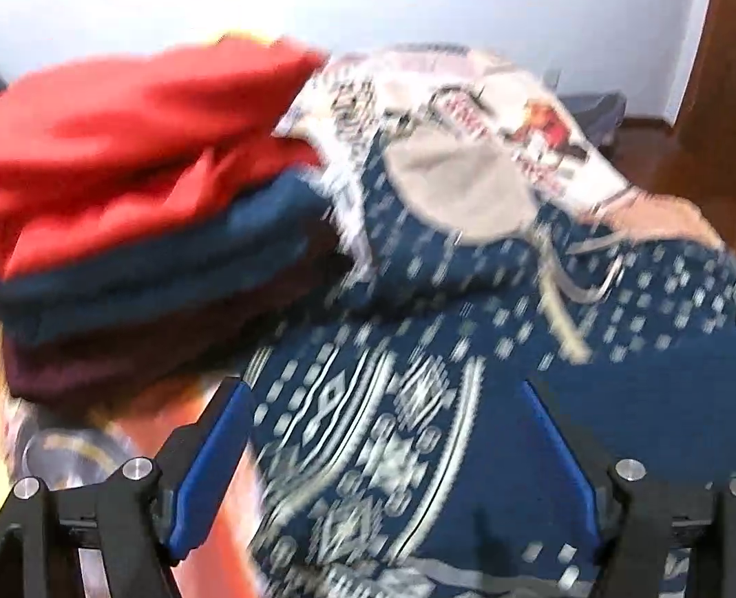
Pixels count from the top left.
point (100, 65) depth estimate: 21.8 centimetres
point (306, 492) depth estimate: 22.8 centimetres
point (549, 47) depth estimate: 139.7 centimetres
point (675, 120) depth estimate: 167.8 centimetres
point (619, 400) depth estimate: 25.2 centimetres
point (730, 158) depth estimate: 137.2 centimetres
